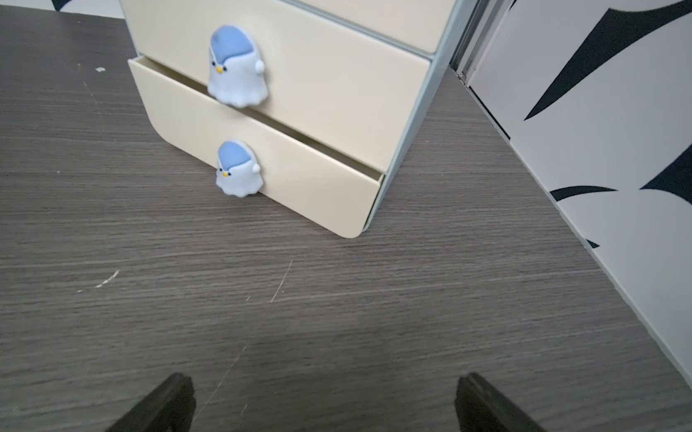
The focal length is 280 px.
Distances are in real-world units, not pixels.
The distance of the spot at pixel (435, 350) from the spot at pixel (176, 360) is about 13.3 cm.
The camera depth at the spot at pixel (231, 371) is 12.9 cm.
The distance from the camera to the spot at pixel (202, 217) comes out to 17.6 cm.
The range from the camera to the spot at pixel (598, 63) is 28.0 cm.
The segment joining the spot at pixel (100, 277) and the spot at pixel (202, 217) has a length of 5.9 cm.
